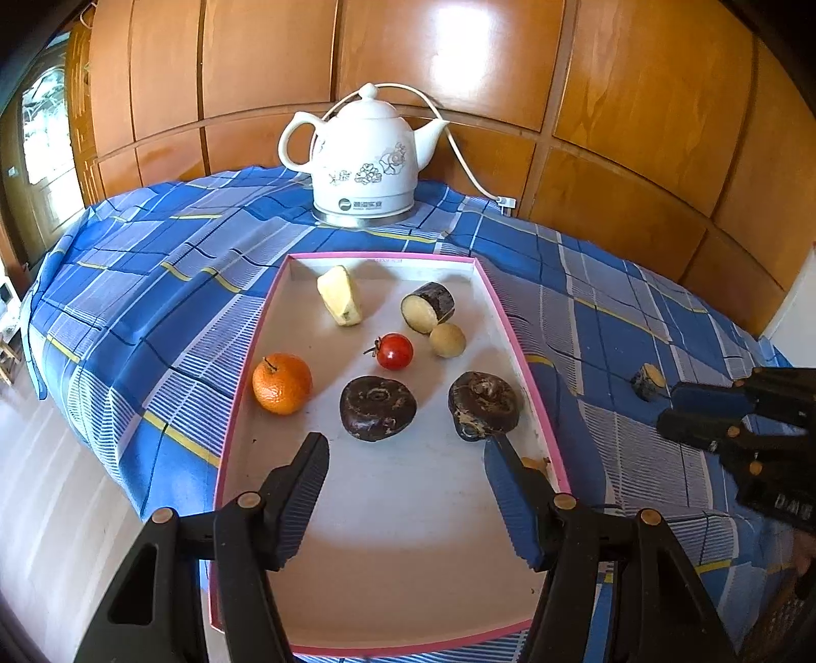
Width-wise, the cherry tomato near x=394, y=351 comes in at 0.029 m.
The distance separating the pink-rimmed white tray near x=519, y=357 and the apple wedge near x=340, y=296 is roughly 0.142 m.
Looking at the white ceramic kettle near x=365, y=163 and the pink-rimmed white tray near x=519, y=357, what sits nearer the lens is the pink-rimmed white tray.
The estimated width of the small yellow ball fruit near x=448, y=340 is 0.027 m.
Measured from the camera, the small yellow ball fruit near x=448, y=340 is 0.227 m away.
